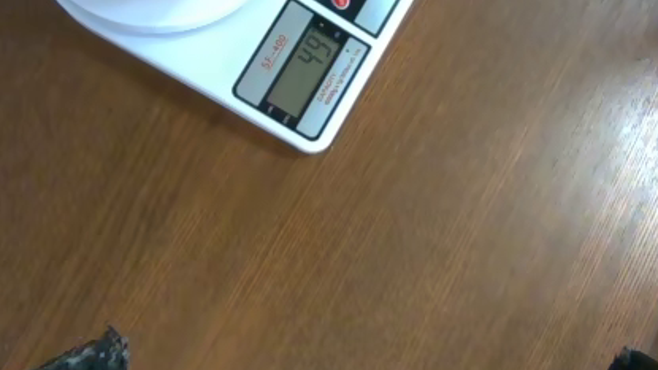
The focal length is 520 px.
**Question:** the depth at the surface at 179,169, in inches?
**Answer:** 12.3 inches

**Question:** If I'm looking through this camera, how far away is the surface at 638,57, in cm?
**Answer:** 32.4 centimetres

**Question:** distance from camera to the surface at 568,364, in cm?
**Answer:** 29.7 centimetres

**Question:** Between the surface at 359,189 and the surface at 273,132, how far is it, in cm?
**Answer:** 6.1 centimetres

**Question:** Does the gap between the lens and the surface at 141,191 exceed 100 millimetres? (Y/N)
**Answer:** Y

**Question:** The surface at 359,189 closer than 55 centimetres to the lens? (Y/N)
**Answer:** Y

